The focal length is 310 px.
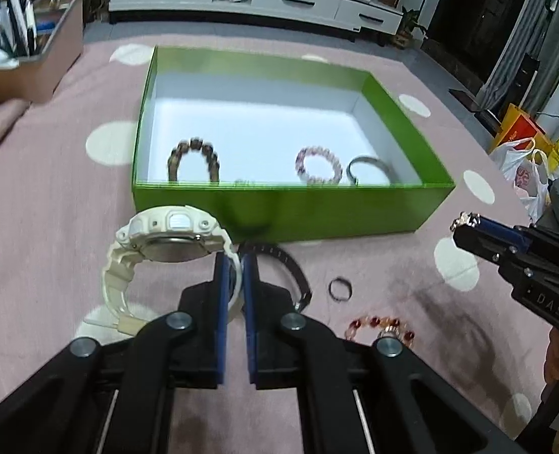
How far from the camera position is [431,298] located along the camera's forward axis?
10.76 inches

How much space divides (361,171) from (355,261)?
119 mm

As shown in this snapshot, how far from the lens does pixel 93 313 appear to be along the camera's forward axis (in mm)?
185

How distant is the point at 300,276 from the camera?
9.27 inches

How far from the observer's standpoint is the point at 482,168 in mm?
458

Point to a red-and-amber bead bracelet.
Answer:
(381, 326)

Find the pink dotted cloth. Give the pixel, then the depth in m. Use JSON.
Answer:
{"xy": [31, 265], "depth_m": 0.183}

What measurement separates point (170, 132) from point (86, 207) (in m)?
0.124

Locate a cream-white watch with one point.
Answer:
(163, 255)

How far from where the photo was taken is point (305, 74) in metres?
0.349

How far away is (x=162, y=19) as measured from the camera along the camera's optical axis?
143.0 cm

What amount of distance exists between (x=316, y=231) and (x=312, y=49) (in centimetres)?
42.3

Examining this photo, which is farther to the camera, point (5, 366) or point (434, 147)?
point (434, 147)

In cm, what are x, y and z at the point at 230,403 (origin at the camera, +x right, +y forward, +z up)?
(-2.7, 18.2, -11.9)

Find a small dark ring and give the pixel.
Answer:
[339,289]

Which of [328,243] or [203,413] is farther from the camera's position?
[328,243]

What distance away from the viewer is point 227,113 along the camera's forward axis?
1.130 ft

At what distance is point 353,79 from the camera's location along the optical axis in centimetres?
36.9

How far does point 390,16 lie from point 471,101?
89.4cm

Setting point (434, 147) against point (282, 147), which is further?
point (434, 147)

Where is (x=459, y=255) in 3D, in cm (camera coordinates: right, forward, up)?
(21.0, 31.8, -4.0)
